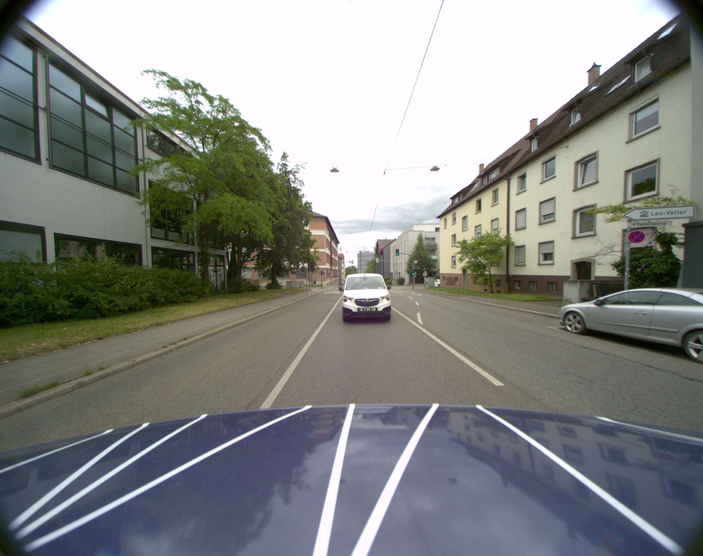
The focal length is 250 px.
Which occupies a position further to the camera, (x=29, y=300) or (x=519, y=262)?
(x=519, y=262)

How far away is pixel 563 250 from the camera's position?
15939 mm

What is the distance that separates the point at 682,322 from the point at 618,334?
117cm

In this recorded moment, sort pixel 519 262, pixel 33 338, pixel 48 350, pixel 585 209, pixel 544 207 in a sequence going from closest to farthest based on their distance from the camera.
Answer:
pixel 48 350 → pixel 33 338 → pixel 585 209 → pixel 544 207 → pixel 519 262

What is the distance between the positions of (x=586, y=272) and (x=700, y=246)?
7928mm

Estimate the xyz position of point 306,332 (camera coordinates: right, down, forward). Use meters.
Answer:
(-1.51, 1.70, 8.05)

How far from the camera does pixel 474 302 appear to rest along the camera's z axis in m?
17.4

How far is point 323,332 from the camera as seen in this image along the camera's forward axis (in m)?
7.96

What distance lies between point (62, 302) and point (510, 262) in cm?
2674

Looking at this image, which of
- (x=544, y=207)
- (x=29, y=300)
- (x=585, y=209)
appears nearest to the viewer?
(x=29, y=300)

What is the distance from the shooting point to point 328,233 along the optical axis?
60.4 m

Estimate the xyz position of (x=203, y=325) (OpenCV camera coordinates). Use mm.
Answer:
(-5399, 1612, 8948)

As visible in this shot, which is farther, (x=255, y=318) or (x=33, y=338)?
(x=255, y=318)

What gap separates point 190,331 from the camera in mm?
7927

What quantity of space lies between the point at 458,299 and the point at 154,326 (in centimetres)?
1903

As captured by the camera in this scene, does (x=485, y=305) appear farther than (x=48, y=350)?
Yes

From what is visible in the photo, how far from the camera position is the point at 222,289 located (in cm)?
2552

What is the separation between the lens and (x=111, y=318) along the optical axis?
30.9 feet

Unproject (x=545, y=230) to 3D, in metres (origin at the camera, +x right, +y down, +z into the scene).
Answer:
(13.63, -3.55, 17.52)

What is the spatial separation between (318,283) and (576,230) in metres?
46.1

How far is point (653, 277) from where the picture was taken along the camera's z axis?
28.5 ft

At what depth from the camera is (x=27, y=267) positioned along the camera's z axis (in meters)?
7.93

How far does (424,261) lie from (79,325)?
52.0 m
